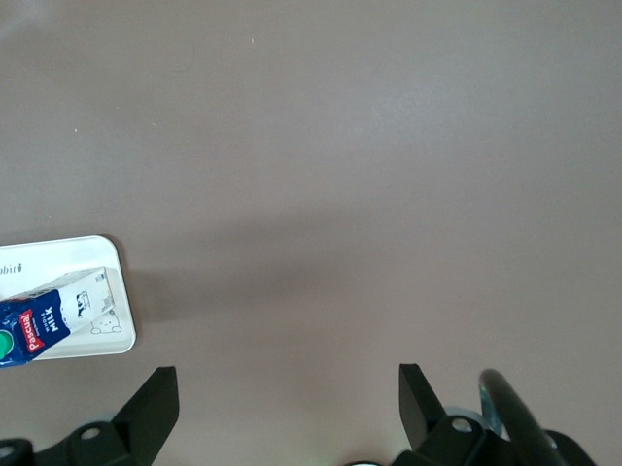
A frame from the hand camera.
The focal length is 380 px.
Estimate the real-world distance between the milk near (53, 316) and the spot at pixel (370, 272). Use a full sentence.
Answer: The straight-line distance between the milk near (53, 316) and the spot at pixel (370, 272) is 18.9 inches.
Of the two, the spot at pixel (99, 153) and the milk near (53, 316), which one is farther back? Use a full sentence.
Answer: As for the spot at pixel (99, 153) and the milk near (53, 316), the farther away is the spot at pixel (99, 153).
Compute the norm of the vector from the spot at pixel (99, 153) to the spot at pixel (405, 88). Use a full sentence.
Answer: In the real scene, the spot at pixel (99, 153) and the spot at pixel (405, 88) are separated by 19.9 inches, point to point.
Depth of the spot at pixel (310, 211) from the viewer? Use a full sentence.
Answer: The image puts the spot at pixel (310, 211) at a depth of 24.1 inches.
